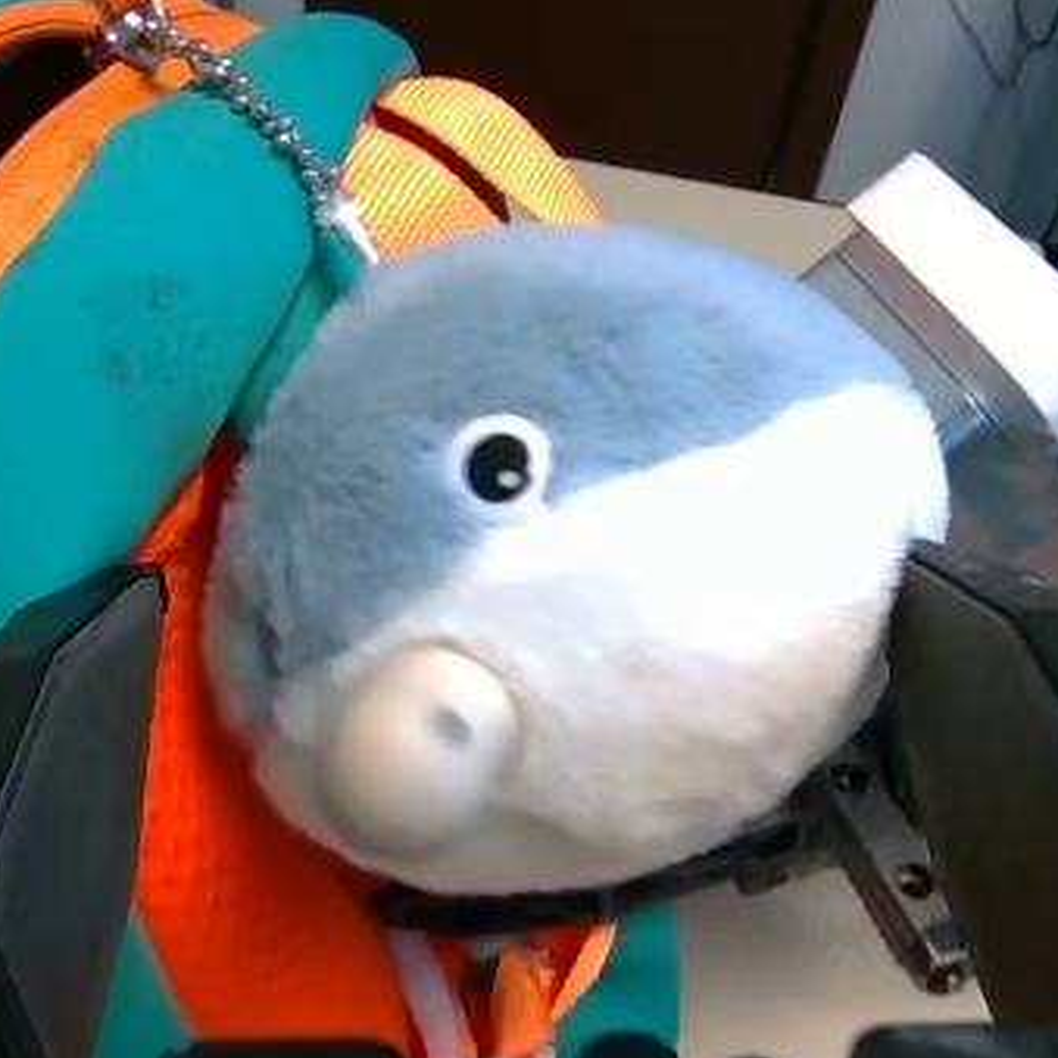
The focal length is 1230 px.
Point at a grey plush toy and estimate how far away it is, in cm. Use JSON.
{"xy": [585, 497], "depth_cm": 11.5}
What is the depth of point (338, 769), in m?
0.119
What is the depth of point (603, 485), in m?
0.115
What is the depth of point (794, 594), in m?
0.111
